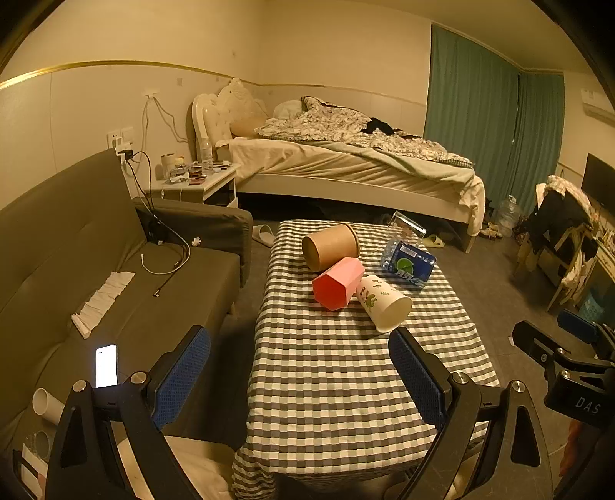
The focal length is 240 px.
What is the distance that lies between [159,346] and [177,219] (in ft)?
1.77

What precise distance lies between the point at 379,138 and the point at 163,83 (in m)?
1.49

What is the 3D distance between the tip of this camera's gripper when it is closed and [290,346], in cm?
22.0

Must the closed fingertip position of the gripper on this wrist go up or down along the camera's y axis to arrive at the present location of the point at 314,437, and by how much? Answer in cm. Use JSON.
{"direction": "down", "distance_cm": 16.9}

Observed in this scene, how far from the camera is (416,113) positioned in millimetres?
2218

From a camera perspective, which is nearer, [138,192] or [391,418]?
[391,418]

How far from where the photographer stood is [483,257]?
1.53 m

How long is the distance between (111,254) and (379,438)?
0.98 meters

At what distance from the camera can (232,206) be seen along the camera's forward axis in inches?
56.99

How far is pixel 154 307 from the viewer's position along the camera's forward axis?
61.8 cm

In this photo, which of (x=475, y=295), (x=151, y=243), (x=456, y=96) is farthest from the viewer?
(x=456, y=96)

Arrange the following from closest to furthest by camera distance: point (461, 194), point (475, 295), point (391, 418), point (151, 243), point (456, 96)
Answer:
point (391, 418) → point (151, 243) → point (475, 295) → point (461, 194) → point (456, 96)

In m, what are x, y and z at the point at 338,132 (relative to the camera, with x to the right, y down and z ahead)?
(0.278, -0.922, 1.465)

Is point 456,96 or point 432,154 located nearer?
point 432,154

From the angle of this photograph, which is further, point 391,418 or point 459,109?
point 459,109

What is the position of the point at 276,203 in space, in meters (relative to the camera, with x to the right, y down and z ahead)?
(-0.168, -0.467, 1.806)

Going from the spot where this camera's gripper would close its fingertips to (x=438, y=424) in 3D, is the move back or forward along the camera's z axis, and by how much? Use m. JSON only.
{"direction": "back", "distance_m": 0.074}

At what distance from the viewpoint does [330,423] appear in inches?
9.37

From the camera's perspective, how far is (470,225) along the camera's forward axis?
1.41 metres

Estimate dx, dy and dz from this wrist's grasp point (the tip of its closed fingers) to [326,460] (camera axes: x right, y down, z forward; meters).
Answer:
(0.032, 0.188, 0.067)

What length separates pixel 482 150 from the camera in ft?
7.41

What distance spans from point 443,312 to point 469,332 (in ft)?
0.22

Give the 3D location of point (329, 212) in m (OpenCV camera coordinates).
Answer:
(0.244, -0.395, 1.799)

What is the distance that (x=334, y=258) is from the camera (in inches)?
17.28

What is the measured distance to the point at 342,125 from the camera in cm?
166.8

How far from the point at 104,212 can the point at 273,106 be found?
250.1 cm

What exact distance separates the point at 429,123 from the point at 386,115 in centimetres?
60.5
